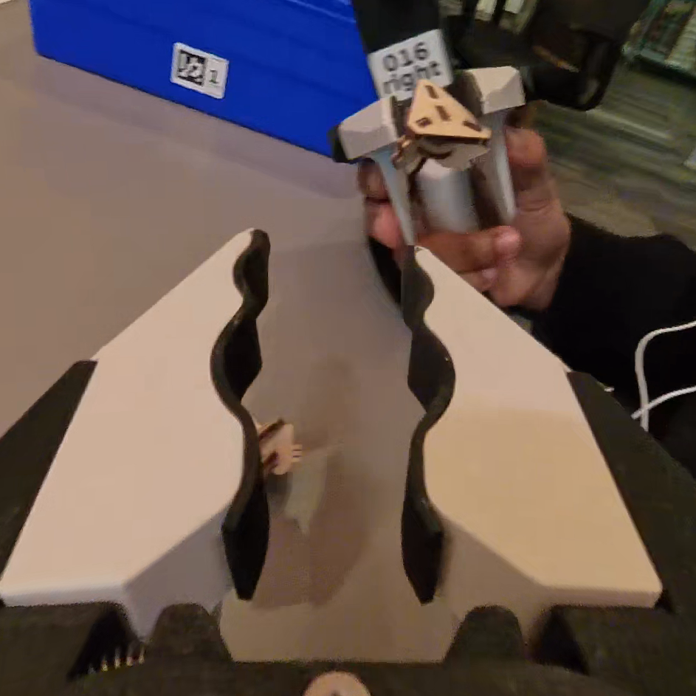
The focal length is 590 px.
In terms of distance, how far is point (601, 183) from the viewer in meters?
2.83

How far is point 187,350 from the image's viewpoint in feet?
0.32

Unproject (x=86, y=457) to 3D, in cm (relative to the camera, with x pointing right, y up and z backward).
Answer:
(-3.5, -1.4, -8.0)

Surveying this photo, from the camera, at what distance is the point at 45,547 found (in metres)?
0.07

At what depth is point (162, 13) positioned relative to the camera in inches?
16.00

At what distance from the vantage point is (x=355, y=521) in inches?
8.81

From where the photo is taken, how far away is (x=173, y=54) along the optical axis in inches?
16.79

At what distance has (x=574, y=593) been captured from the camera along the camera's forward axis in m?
0.07

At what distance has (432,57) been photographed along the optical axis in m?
0.31

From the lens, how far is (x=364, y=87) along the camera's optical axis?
1.359 ft
